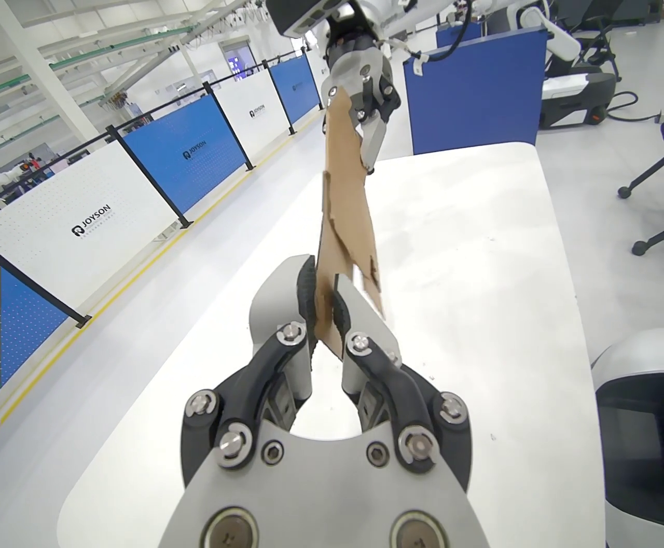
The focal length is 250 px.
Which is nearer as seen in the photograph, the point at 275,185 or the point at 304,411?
the point at 304,411

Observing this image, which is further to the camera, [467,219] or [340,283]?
[467,219]

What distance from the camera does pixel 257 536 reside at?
0.152 feet

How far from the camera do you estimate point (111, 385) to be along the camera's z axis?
1397 millimetres

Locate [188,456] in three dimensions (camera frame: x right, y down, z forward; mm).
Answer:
(-35, 46, 62)

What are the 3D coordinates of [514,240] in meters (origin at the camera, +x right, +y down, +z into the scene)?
(0.300, -0.064, 0.377)

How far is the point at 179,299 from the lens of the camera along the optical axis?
181.2 cm

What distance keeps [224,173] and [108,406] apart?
3.032 metres

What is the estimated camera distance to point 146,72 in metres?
3.917

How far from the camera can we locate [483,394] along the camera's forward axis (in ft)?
0.831

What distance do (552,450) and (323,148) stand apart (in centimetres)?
363.1

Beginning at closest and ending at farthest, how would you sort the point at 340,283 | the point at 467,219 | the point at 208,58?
the point at 340,283
the point at 467,219
the point at 208,58

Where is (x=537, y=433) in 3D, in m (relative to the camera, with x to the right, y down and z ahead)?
(0.198, 0.142, 0.214)

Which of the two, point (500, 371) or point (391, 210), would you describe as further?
point (391, 210)

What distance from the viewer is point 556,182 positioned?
54.73 inches

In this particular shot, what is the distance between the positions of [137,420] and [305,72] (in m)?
5.851

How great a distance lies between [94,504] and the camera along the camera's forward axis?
291 mm

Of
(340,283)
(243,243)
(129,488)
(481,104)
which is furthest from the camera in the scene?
(243,243)

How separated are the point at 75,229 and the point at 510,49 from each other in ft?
10.590

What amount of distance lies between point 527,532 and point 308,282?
26.6 centimetres

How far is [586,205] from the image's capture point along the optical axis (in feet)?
3.929

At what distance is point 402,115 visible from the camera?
10.271ft

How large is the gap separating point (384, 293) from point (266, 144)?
438.9 centimetres
